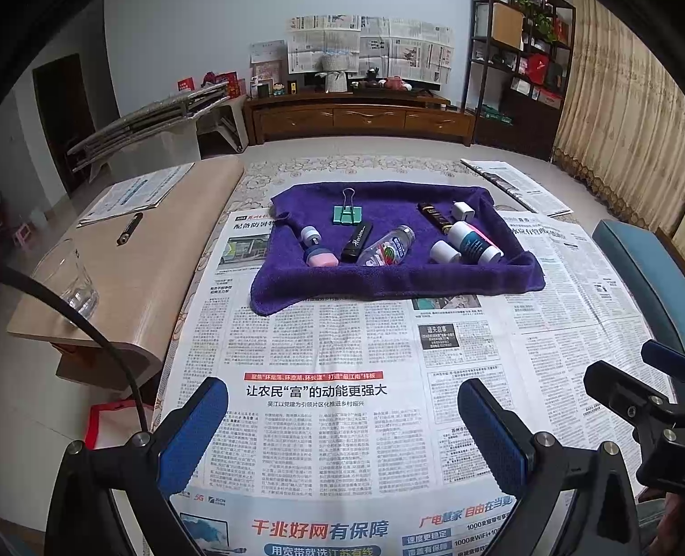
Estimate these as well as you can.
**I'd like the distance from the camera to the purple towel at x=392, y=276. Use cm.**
29.9

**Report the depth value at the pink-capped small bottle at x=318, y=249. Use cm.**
33.7

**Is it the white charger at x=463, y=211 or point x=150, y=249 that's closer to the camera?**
point x=150, y=249

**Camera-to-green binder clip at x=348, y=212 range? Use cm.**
40.5

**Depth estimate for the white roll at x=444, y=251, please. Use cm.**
32.9

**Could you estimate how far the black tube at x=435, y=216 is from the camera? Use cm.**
41.1

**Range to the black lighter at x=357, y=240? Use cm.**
36.4

